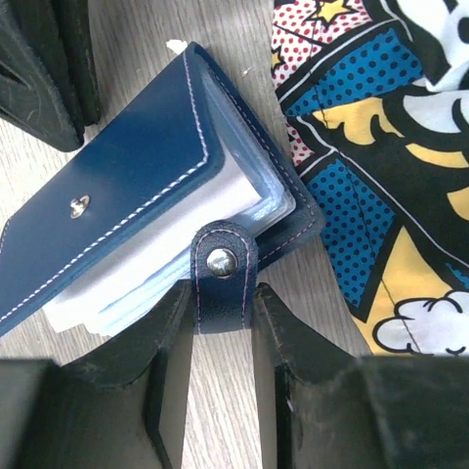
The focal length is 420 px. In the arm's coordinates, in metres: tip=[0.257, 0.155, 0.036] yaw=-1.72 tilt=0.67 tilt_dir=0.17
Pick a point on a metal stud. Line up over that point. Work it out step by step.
Metal stud: pixel (221, 261)
Spot straight below the gripper: (220, 291)
Offset right in the image ≈ 0.004 m
Offset up in the image ≈ 0.016 m
Image right, in the arm's axes = (cos(yaw), sin(yaw)) = (cos(-1.72), sin(-1.72)) = (-0.149, -0.989)
Image up, in the arm's axes = (-sin(yaw), cos(yaw)) = (0.989, -0.149)
Move = offset right × image right + offset up × image up = 0.004 × (-0.149, -0.989) + 0.016 × (0.989, -0.149) = (0.015, -0.006) m
Goal = tip + move = (0.257, 0.155) + (0.015, -0.006) = (0.272, 0.149) m
Length of the move = √(0.015² + (-0.006)²) = 0.016 m
Lined up before the move (within 0.02 m)? 0.016 < 0.02, so yes
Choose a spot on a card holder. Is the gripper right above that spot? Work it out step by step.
Card holder: pixel (187, 131)
Spot straight below the gripper: (220, 291)
Offset right in the image ≈ -0.002 m
Offset up in the image ≈ 0.055 m
Image right, in the arm's axes = (cos(yaw), sin(yaw)) = (cos(-1.72), sin(-1.72)) = (-0.149, -0.989)
Image up, in the arm's axes = (-sin(yaw), cos(yaw)) = (0.989, -0.149)
Move = offset right × image right + offset up × image up = -0.002 × (-0.149, -0.989) + 0.055 × (0.989, -0.149) = (0.055, -0.006) m
Goal = tip + move = (0.257, 0.155) + (0.055, -0.006) = (0.312, 0.149) m
Length of the move = √(0.055² + (-0.006)²) = 0.055 m
Lined up (within 0.02 m)? 0.055 ≥ 0.02, so no
